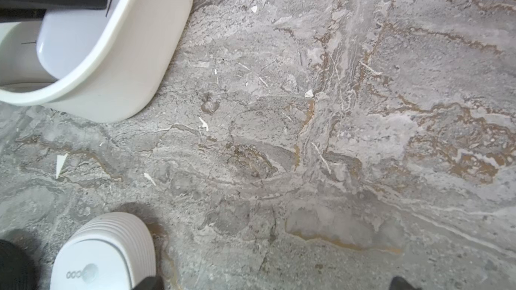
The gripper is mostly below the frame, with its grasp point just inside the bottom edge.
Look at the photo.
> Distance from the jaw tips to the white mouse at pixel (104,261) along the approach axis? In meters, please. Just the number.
0.039
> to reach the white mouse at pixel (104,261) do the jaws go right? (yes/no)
no
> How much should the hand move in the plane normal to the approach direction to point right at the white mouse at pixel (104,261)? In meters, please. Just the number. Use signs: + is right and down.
(-0.099, 0.032)
